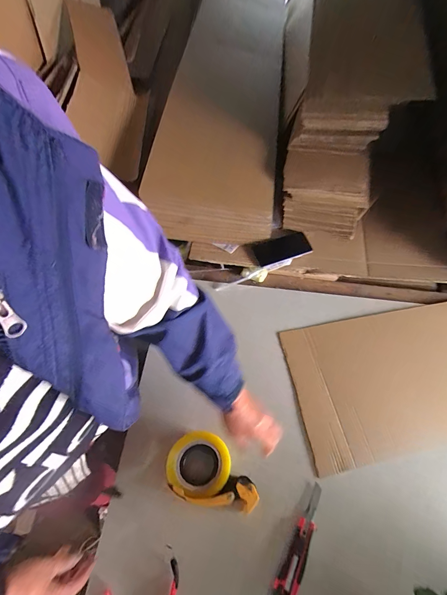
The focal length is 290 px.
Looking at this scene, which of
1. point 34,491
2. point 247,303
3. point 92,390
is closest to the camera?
point 92,390

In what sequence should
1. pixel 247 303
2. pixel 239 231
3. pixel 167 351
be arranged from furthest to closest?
pixel 239 231 > pixel 247 303 > pixel 167 351

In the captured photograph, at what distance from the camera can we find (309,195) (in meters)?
0.83

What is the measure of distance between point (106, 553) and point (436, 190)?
5.363ft

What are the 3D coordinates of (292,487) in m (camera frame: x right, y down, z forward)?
(0.143, 0.388, 0.535)

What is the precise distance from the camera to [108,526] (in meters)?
0.51

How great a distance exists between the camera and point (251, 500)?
47.9 cm

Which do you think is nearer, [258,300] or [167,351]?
[167,351]

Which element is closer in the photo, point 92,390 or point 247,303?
point 92,390

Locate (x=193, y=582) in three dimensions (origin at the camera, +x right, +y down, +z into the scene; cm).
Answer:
(-5.4, 52.5, 47.6)

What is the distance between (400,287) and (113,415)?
90.0 centimetres

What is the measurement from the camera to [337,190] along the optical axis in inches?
31.61

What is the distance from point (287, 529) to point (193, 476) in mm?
213

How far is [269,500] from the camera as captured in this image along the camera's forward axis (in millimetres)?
535

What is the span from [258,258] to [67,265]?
68.5 centimetres

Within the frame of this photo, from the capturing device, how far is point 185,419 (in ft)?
2.05

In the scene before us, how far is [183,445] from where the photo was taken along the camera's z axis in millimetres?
548

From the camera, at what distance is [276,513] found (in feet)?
1.72

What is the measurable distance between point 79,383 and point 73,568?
39.8cm

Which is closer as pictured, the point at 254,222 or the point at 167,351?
the point at 167,351

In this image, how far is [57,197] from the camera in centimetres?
18.5

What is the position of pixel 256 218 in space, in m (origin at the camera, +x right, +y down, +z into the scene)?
(0.100, -0.213, 0.845)

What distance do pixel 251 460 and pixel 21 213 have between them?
586 mm
